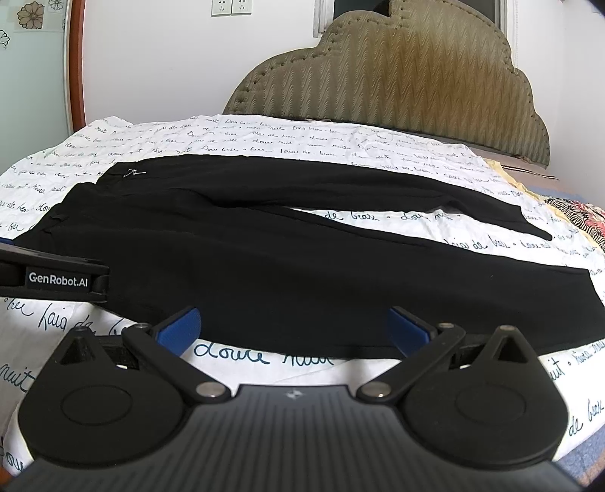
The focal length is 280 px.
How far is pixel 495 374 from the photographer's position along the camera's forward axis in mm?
51

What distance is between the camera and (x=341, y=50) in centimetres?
96.7

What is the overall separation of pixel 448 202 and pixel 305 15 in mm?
1076

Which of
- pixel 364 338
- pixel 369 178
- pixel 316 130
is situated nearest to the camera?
pixel 364 338

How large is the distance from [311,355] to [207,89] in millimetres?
1205

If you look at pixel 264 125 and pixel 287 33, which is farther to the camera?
pixel 287 33

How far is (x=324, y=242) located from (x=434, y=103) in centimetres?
126.9

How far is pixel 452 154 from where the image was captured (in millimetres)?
727

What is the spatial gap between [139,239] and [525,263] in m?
0.450

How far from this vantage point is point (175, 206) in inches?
12.55

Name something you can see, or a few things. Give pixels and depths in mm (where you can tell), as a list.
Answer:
- olive padded headboard (397,83): 1062 mm
- patterned cloth (578,215)

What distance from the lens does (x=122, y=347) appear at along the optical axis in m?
0.074

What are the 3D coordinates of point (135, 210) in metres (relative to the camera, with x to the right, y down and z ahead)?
(-0.199, -0.043, 0.308)

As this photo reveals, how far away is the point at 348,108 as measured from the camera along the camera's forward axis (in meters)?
1.120

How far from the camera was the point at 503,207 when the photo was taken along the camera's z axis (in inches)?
15.40

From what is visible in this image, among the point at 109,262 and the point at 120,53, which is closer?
the point at 109,262

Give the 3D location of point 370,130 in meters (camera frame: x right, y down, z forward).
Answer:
(0.224, -0.342, 0.772)

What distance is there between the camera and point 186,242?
0.249m
